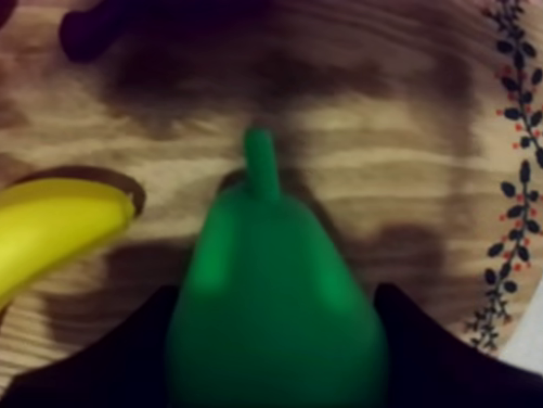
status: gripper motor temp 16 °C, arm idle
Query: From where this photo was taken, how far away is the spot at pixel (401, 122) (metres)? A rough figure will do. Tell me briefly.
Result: Depth: 0.13 meters.
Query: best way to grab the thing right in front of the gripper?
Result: Close gently around its wide body.
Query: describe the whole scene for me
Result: A wrist camera looks down at a wood-grain surface with a border of dark leaves and red dots on the right. A green pear-shaped toy is between the dark gripper fingers, with a yellow banana-like piece to the left. A dark purple object with a stubby end is partly visible at the top, and the image is a bit blurry.
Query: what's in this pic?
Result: A green toy pear sits between dark gripper fingers on a wood-grain surface, with part of a yellow toy to the left and a dark object at the top.
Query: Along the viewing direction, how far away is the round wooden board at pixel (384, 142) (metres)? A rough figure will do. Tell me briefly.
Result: I'd estimate 0.13 meters.
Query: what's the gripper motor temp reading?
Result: 16 °C
